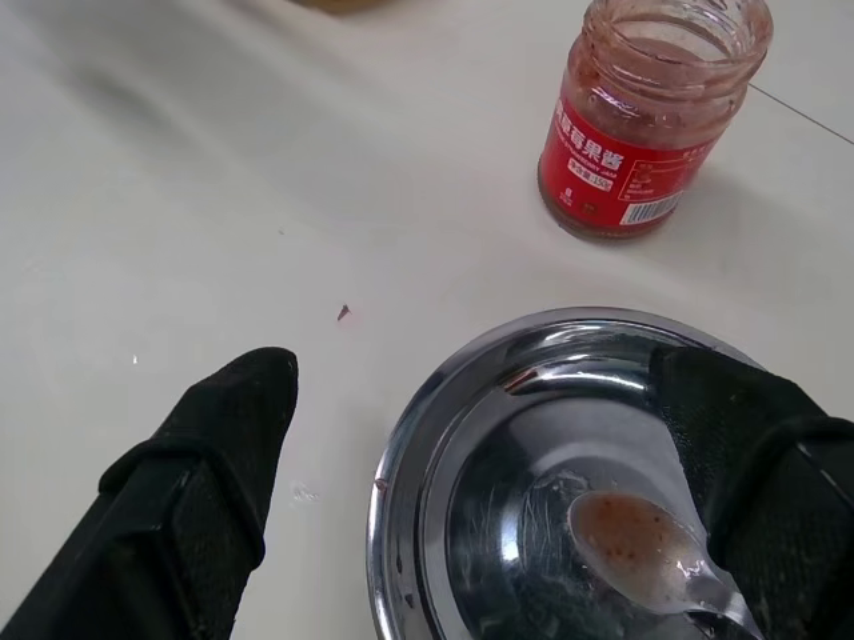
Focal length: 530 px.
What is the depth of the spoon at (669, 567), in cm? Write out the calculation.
Actual size ≈ 2.7 cm
Edge pixels: (637, 603), (695, 538)
Size in pixels = sqrt((695 - 637)^2 + (603 - 538)^2) = 87 px
Depth = focal length * actual size / size in pixels = 530 * 2.7 / 87 = 16.4 cm
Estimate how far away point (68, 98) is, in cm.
25.0
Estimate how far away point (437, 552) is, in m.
0.154
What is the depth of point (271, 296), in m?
0.201
